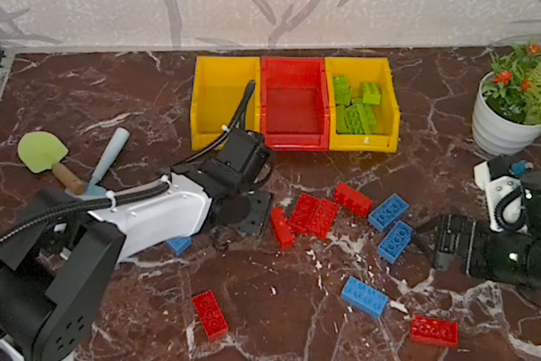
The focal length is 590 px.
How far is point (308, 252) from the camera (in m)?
0.948
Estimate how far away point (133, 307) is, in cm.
89.1
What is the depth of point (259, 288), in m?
0.912
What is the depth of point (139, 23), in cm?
122.2
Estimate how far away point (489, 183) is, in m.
0.706
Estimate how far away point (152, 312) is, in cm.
88.8
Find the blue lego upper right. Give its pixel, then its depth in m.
(382, 216), 0.966 m
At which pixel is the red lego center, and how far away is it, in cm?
(313, 215), 96.8 cm
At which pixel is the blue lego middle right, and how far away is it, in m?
(394, 245), 0.934 m
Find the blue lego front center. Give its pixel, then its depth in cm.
(364, 297), 88.6 cm
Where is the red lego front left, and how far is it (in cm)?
(207, 306), 87.3 cm
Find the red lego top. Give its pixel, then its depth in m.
(348, 197), 0.986 m
